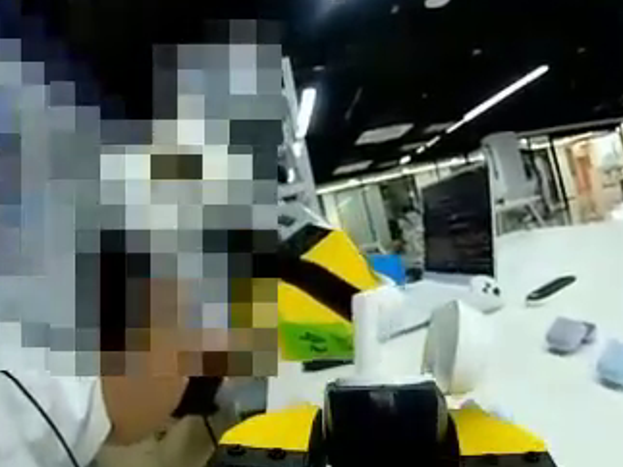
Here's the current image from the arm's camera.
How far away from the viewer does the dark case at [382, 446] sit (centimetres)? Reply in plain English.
It's about 9.0 centimetres away.
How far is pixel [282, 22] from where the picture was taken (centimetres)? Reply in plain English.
Approximately 295.5 centimetres.
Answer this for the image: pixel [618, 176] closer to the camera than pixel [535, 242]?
nope
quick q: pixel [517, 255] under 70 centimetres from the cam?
nope
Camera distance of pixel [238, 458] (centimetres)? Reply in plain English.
That's 8.1 centimetres.
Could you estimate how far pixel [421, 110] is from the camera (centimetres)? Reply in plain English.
488.6 centimetres, roughly.
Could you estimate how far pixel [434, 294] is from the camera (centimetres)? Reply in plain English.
83.1 centimetres.
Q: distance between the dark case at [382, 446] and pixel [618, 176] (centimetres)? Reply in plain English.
Approximately 591.5 centimetres.
